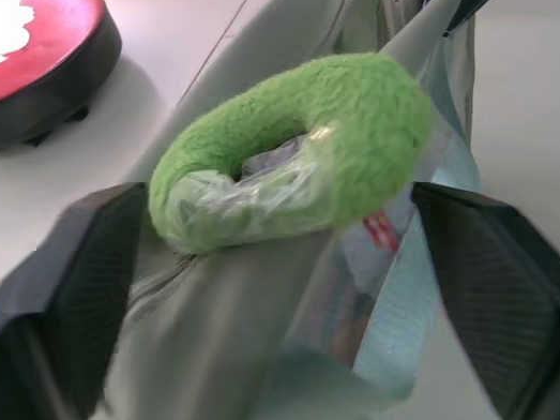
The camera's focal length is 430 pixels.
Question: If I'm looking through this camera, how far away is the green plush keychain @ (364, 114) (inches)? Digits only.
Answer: 3.1

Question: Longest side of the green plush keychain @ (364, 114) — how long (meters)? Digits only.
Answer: 0.064

